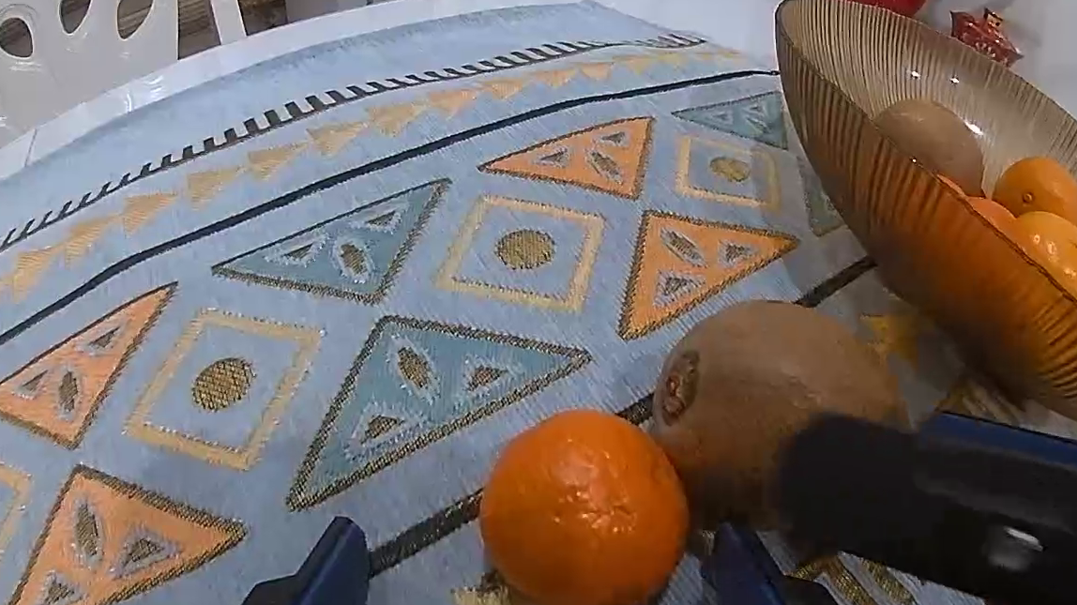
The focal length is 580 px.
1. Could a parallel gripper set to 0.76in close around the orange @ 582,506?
No.
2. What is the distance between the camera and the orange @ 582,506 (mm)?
About 95mm.
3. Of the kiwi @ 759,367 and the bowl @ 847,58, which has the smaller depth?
Looks like the kiwi.
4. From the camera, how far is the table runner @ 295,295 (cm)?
Somewhere near 16.0cm.
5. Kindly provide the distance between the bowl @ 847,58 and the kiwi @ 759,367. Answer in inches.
It comes to 9.3in.
